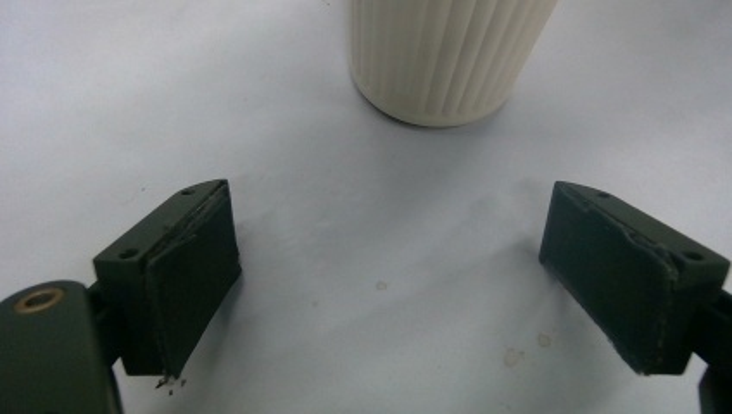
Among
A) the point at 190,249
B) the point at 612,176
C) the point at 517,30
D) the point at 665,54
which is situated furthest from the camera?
the point at 665,54

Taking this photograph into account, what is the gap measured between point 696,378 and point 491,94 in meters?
0.087

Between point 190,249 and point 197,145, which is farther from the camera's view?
point 197,145

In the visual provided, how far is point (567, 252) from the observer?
8.1 cm

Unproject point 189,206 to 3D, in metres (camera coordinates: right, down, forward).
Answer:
(-0.037, 0.000, 0.077)

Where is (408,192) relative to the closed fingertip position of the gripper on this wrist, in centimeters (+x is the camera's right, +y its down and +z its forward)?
(0.3, -0.6, 0.0)

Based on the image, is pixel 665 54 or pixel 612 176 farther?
pixel 665 54

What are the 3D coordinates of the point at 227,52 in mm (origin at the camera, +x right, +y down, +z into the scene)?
(-50, -55, 133)

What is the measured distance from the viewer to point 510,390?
0.296ft

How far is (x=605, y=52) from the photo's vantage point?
0.137 meters

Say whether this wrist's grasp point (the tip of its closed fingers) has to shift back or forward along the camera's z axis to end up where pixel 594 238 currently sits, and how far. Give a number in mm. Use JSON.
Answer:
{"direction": "back", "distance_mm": 40}

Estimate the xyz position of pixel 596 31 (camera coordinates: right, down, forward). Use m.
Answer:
(0.088, -0.067, 0.142)

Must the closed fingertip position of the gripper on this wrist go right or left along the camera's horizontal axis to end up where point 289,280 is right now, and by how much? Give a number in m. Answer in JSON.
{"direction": "left", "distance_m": 0.030}

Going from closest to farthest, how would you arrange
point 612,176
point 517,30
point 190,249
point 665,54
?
point 190,249, point 517,30, point 612,176, point 665,54

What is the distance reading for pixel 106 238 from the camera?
0.341 feet

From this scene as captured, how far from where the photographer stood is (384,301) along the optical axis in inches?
3.88

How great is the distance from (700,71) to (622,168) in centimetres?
5.7

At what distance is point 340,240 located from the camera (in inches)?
4.14

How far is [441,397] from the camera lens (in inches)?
3.52

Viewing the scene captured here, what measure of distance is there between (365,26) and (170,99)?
0.070 metres

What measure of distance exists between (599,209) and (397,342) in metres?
0.055

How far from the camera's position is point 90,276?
0.100 metres

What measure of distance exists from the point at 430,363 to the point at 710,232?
91mm

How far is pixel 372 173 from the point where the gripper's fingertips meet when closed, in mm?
15

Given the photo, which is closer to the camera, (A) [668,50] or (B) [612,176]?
(B) [612,176]

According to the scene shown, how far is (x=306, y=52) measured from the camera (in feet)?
0.440

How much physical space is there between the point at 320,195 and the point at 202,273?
43mm
